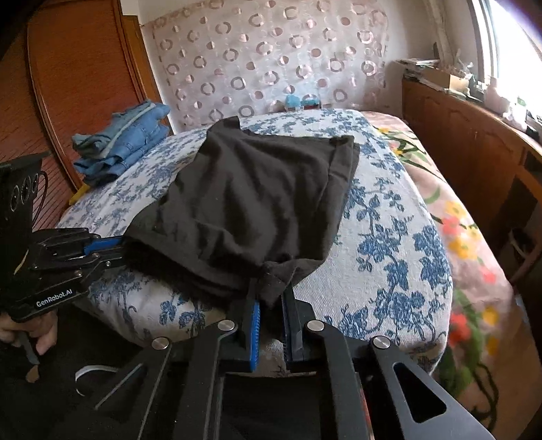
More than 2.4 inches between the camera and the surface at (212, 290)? Yep.
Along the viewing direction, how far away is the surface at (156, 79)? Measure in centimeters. It's roughly 169.9 centimeters from the lens.
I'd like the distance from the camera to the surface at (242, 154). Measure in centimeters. It's about 25.0 centimeters away.
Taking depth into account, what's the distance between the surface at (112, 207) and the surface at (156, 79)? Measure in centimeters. Best guess: 222.6 centimeters.
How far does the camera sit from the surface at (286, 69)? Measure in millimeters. Close to 1613 millimeters.
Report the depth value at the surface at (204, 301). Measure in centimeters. Roughly 14.0 centimeters from the viewpoint.
